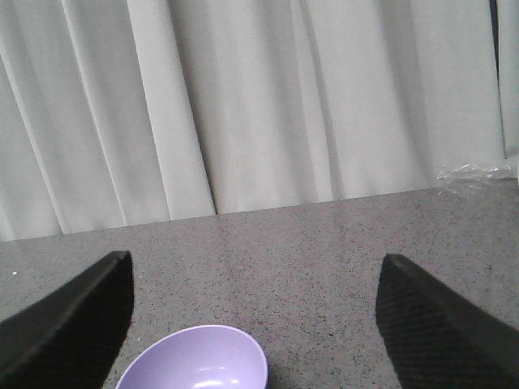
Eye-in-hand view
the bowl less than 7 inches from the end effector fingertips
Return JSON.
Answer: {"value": false}
